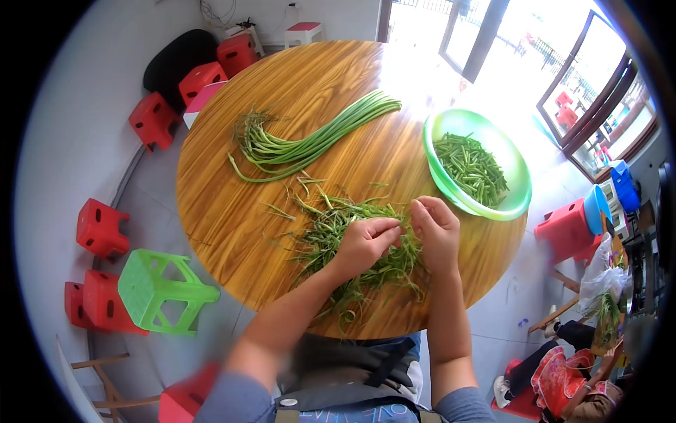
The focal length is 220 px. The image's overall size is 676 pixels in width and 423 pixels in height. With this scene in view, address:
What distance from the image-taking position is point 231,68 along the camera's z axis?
1.283 meters

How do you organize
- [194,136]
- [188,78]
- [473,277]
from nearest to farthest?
[473,277], [194,136], [188,78]

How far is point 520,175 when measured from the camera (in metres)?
0.399

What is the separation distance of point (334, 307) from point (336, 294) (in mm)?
23

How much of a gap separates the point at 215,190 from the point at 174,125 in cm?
162.5

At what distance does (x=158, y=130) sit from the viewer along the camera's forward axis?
1075 mm

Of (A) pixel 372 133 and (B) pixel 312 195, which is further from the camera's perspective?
(A) pixel 372 133

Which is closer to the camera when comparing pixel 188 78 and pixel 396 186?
pixel 396 186

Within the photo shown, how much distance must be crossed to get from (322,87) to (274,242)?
47.5cm

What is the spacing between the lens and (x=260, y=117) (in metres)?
0.495

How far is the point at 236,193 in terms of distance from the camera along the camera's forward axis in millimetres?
425

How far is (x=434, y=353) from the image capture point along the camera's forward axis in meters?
0.315

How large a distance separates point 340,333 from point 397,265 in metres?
0.159

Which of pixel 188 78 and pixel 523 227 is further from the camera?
pixel 188 78

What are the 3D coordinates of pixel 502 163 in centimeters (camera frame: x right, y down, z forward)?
(42.4, -14.5, 44.9)

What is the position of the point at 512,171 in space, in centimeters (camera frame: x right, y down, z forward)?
(43.5, -11.9, 42.1)

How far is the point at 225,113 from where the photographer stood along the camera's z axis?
0.514m

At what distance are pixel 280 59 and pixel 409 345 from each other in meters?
1.030

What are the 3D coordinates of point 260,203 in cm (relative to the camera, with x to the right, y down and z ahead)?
(-17.1, -2.9, 41.9)

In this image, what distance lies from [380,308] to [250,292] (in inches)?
9.41

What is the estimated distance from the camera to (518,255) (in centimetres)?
115.9

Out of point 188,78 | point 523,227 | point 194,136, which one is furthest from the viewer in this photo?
point 188,78

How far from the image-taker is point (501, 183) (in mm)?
433
